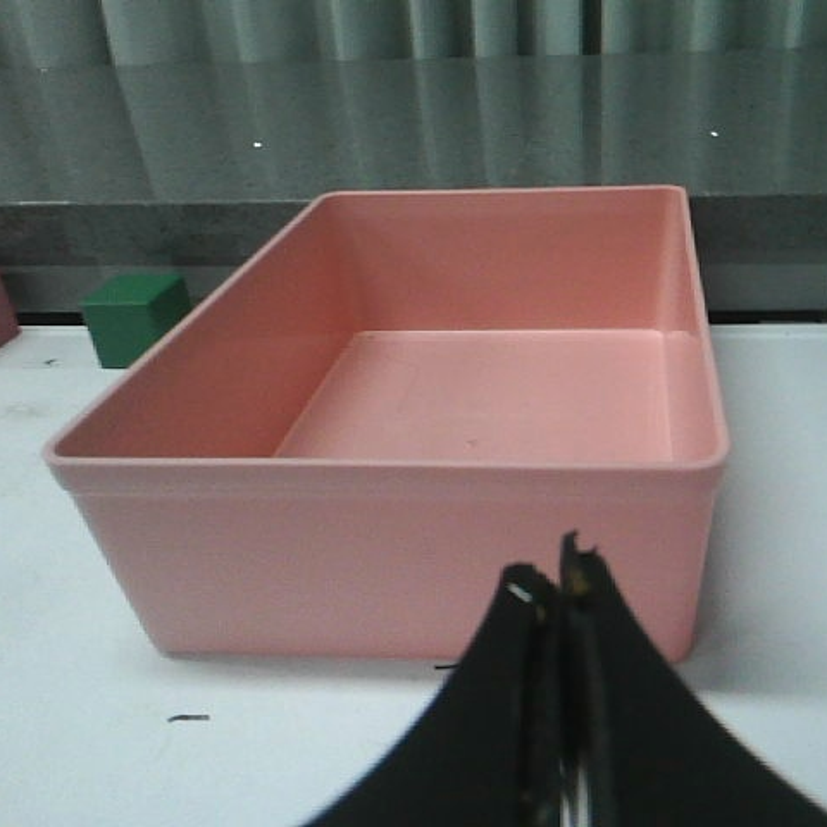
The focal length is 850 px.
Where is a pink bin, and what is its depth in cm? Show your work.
Pixel: (409, 516)
Edges: (73, 423), (726, 423)
Apparent size = 726 - 73 = 653 px
True size ~ 23.9 cm
Depth = focal length * true size / apparent size = 850 * 23.9 / 653 = 31.1 cm
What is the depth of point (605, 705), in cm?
7.8
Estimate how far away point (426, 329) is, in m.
0.598
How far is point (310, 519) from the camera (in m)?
0.300
